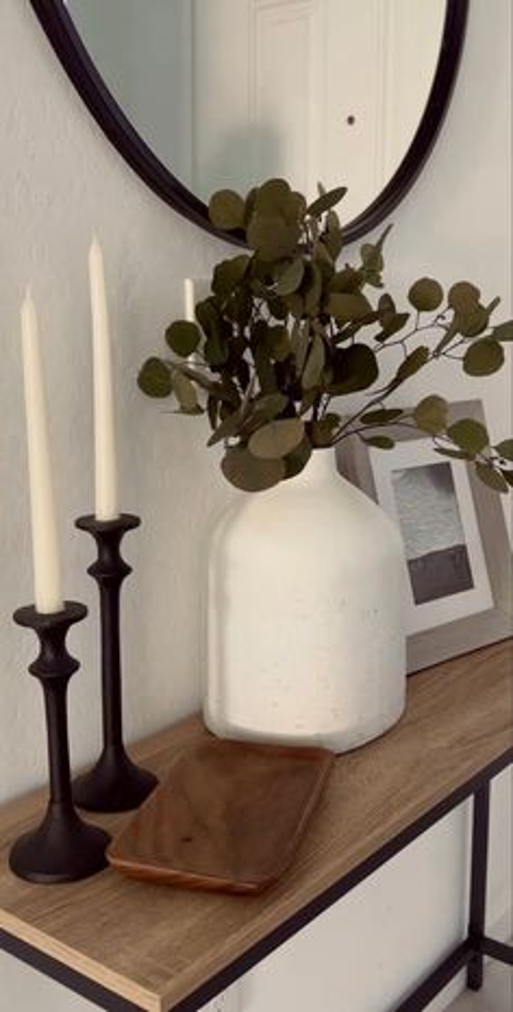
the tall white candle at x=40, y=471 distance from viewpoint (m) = 1.15
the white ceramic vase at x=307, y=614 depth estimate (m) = 1.32
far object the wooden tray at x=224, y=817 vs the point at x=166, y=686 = point at x=166, y=686
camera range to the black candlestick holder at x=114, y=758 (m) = 1.29
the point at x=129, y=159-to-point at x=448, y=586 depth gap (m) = 0.31
